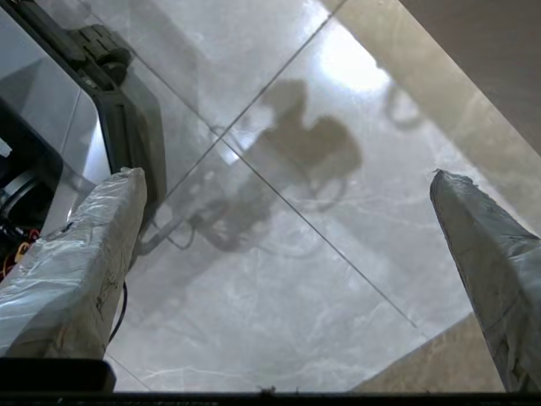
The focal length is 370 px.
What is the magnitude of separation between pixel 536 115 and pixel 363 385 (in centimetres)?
56.4

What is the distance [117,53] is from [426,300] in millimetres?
659

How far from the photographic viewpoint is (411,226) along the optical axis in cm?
62.4

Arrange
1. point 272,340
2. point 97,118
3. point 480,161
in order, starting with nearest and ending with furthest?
point 97,118
point 480,161
point 272,340

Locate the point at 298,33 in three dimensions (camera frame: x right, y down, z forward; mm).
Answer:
(42, -249, 558)

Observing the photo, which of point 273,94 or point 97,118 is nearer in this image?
point 97,118

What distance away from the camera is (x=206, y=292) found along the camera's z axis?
734 millimetres

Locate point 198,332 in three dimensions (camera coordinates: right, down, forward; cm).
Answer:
(-14.8, 26.5, 76.6)

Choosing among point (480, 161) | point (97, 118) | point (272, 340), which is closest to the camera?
point (97, 118)

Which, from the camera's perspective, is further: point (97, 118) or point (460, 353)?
point (460, 353)

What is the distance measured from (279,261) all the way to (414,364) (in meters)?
0.32

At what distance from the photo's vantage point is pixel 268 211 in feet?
2.16

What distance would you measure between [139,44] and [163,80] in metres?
0.07

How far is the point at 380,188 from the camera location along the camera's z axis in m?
0.61

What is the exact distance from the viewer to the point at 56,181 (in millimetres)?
464

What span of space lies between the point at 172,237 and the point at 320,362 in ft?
1.24

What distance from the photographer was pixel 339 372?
0.75 meters

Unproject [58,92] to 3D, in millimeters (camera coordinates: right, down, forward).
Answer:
(-241, -126, 421)

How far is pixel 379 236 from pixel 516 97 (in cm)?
28.2

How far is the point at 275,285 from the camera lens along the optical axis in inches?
27.72

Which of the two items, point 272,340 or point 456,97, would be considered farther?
point 272,340

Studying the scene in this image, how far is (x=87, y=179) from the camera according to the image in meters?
0.45

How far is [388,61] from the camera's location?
548mm
